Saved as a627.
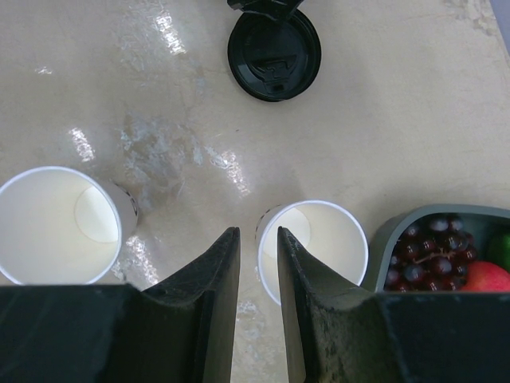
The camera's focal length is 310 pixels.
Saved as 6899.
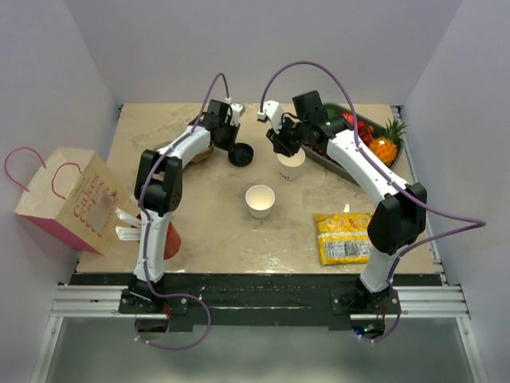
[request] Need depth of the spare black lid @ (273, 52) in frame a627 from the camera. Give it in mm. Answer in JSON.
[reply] {"estimate_mm": 321}
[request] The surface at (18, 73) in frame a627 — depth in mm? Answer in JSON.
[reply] {"estimate_mm": 300}
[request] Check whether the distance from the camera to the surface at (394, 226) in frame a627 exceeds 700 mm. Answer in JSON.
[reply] {"estimate": false}
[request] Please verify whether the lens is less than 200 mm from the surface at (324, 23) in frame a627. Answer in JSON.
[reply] {"estimate": false}
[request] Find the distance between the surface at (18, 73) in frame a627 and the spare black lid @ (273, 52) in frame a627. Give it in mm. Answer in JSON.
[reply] {"estimate_mm": 251}
